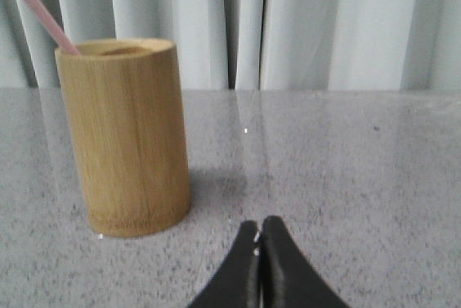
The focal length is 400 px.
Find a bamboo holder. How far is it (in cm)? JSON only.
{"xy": [120, 87], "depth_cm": 25.1}
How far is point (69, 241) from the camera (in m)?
0.290
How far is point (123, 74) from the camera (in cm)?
24.9
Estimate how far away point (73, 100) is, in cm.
25.9
